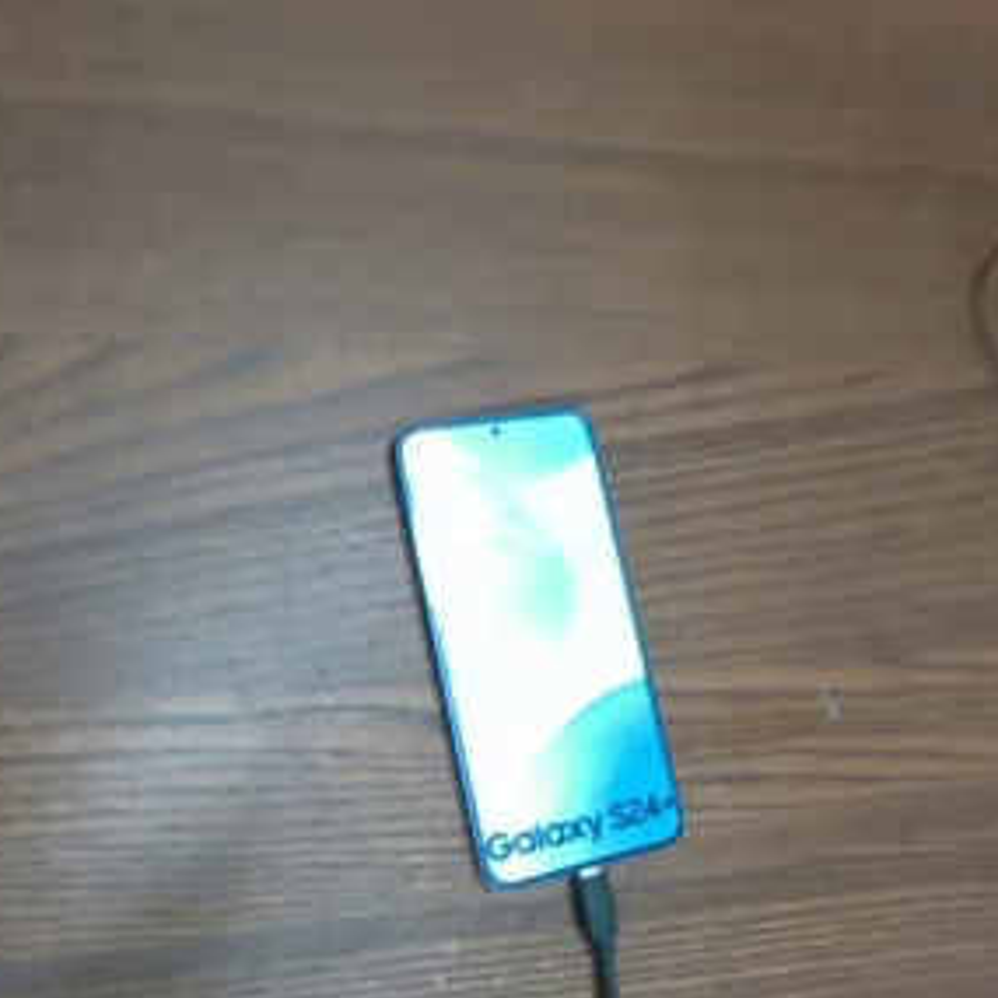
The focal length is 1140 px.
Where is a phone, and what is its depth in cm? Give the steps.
Position in the image: (502, 481)
Edges: (490, 418), (586, 867)
Size in pixels = √((586 - 490)² + (867 - 418)²) = 459 px
Actual size ≈ 15.6 cm
Depth = focal length · actual size / size in pixels = 1140 · 15.6 / 459 = 38.7 cm
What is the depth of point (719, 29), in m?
0.490
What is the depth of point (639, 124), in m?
0.464
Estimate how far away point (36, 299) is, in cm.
37.2
